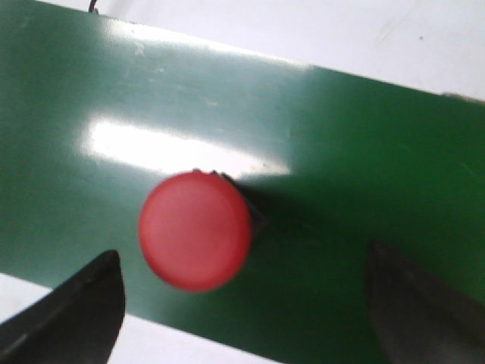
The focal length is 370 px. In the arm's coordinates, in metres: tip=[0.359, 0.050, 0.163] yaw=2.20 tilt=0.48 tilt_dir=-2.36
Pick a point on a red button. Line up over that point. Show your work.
Red button: pixel (194, 229)
Where the gripper would land: (260, 251)
Gap right in the picture ≈ -0.018 m
Gap up in the picture ≈ 0.014 m
Picture right, in the arm's axes = (cos(yaw), sin(yaw)) = (cos(2.20), sin(2.20)) = (-0.589, 0.808)
Picture up, in the arm's axes = (-sin(yaw), cos(yaw)) = (-0.808, -0.589)
Move = gap right · picture right + gap up · picture up = -0.018 · (-0.589, 0.808) + 0.014 · (-0.808, -0.589) = (-0.001, -0.023) m
Target = tip + move = (0.359, 0.050) + (-0.001, -0.023) = (0.358, 0.027) m
Distance to move = √((-0.001)² + (-0.023)²) = 0.023 m
Lined up before moving (within 0.02 m)? 0.023 ≥ 0.02, so no
